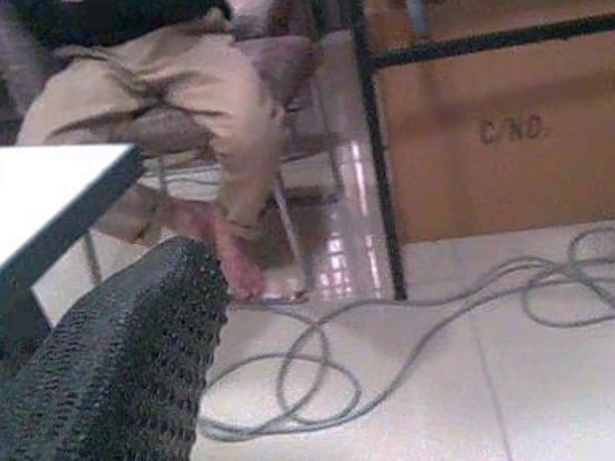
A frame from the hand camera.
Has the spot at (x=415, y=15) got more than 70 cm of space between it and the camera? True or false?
true
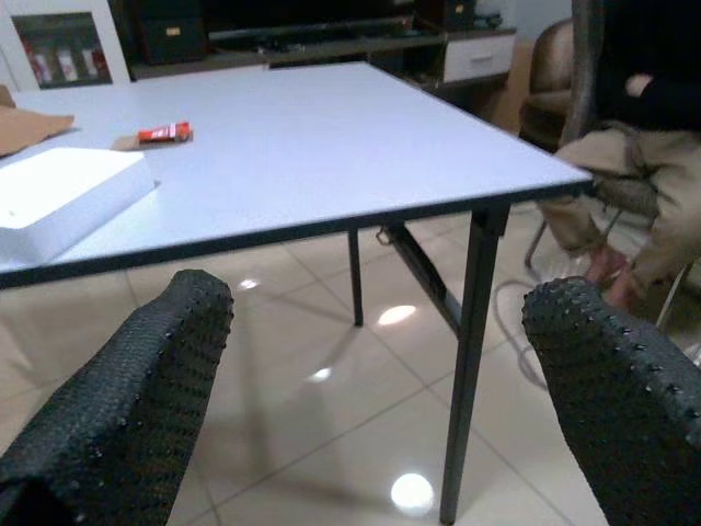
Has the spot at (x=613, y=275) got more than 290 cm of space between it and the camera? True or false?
false
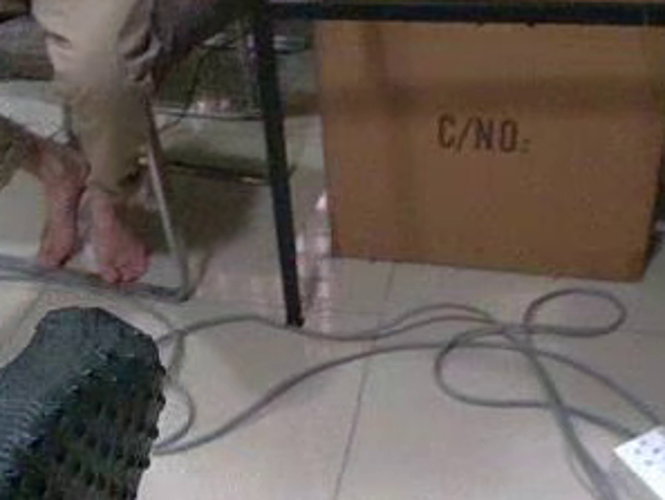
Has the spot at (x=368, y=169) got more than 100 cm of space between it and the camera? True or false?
true
